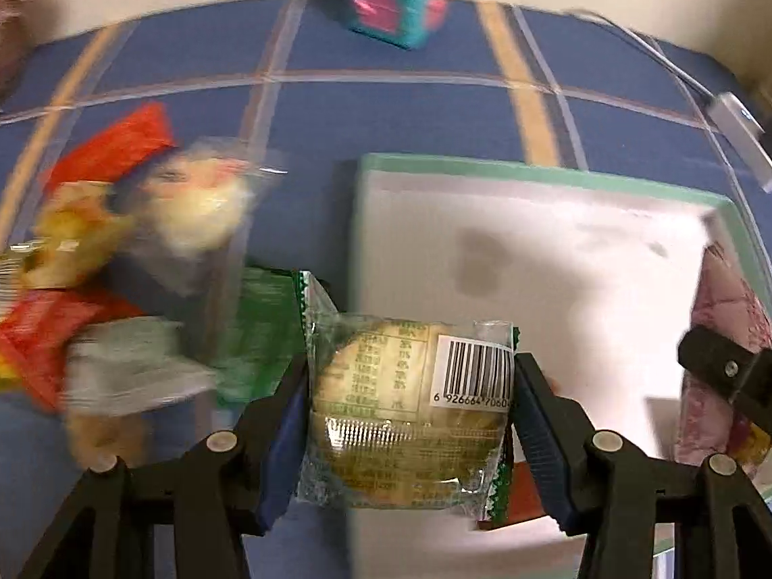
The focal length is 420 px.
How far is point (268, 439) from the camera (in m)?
0.08
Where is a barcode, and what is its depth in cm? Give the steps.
Location: (473, 372)
Edge pixels: (470, 408), (476, 341)
Size in the image = sqrt((476 - 470)**2 + (408 - 341)**2) = 67 px
True size ~ 1.8 cm
Depth = focal length * true size / size in the image = 420 * 1.8 / 67 = 11.3 cm
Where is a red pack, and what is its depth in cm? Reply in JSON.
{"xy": [135, 138], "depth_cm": 24.8}
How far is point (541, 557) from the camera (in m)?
0.17
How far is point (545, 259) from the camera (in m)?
0.25
